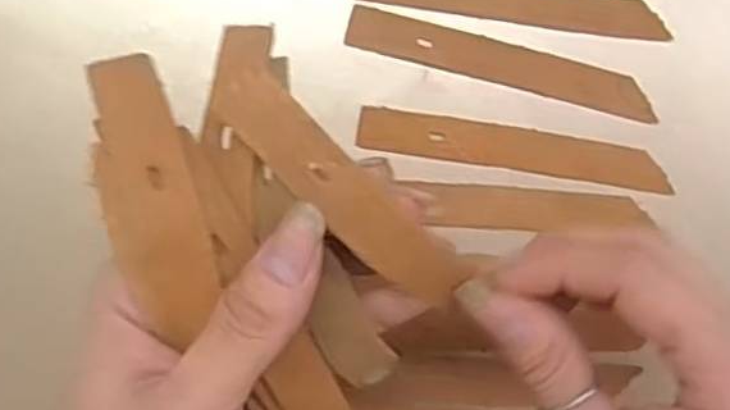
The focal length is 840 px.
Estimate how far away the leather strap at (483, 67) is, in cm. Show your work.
Endpoints: (347, 25), (651, 105)
Physical size ≈ 12.3 cm
Size in the image = √((651 - 347)² + (105 - 25)²) = 314 px
Depth = focal length × physical size / size in the image = 840 × 12.3 / 314 = 32.9 cm
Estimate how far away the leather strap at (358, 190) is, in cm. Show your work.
Endpoints: (227, 82), (452, 295)
Physical size ≈ 7.9 cm
Size in the image = √((452 - 227)² + (295 - 82)²) = 310 px
Depth = focal length × physical size / size in the image = 840 × 7.9 / 310 = 21.4 cm
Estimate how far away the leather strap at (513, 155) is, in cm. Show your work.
Endpoints: (356, 127), (666, 175)
Physical size ≈ 12.3 cm
Size in the image = √((666 - 356)² + (175 - 127)²) = 314 px
Depth = focal length × physical size / size in the image = 840 × 12.3 / 314 = 32.9 cm
